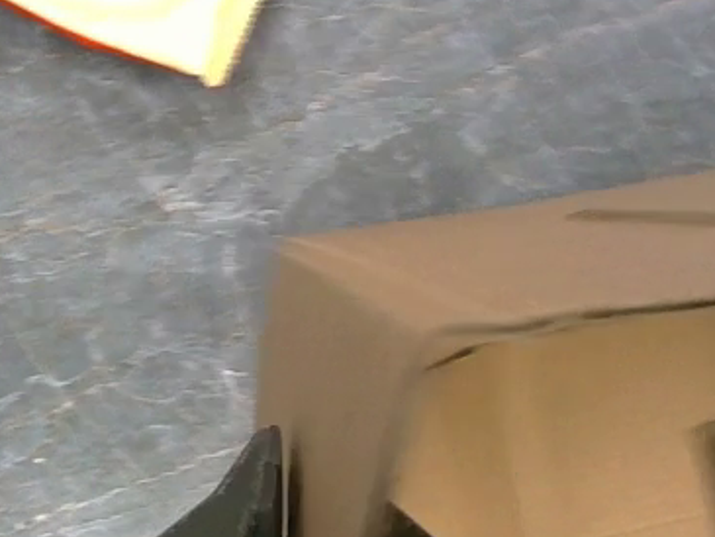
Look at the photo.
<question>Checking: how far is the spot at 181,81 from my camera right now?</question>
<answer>The camera is 289 millimetres from the spot at 181,81.</answer>
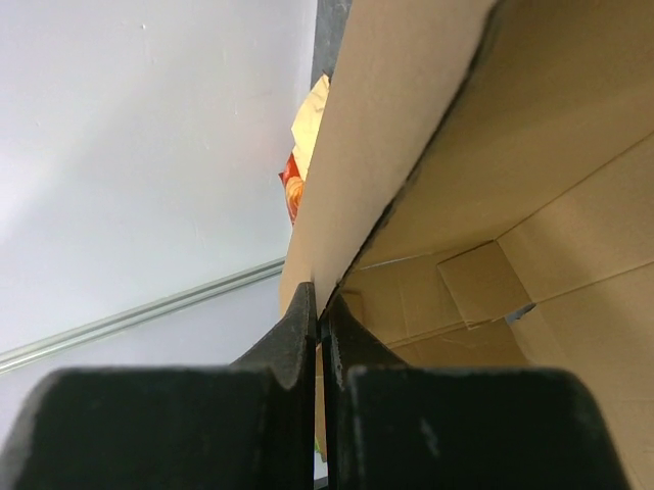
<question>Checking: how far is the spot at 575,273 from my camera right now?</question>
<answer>The camera is 261 millimetres from the spot at 575,273.</answer>
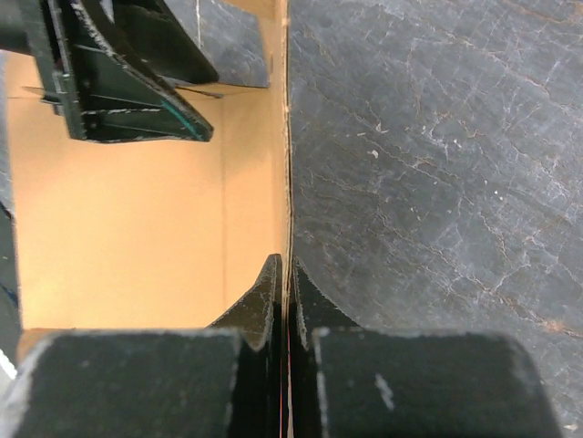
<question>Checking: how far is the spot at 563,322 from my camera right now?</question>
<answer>The camera is 327 millimetres from the spot at 563,322.</answer>
